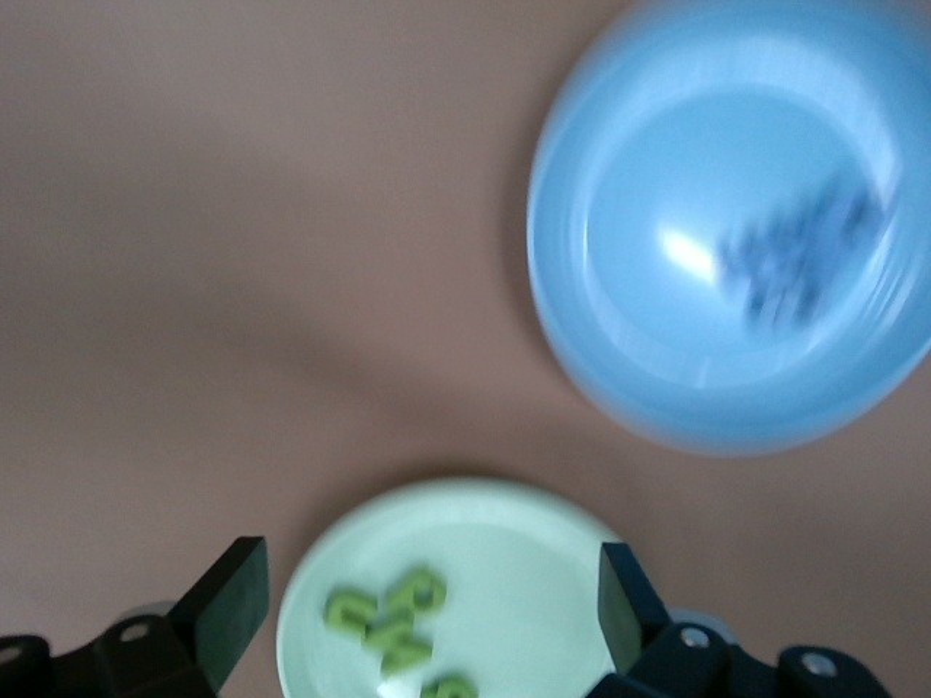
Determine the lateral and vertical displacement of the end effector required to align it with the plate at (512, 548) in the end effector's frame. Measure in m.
0.031 m to the right, 0.043 m down
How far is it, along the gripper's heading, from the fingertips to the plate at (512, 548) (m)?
0.110 m
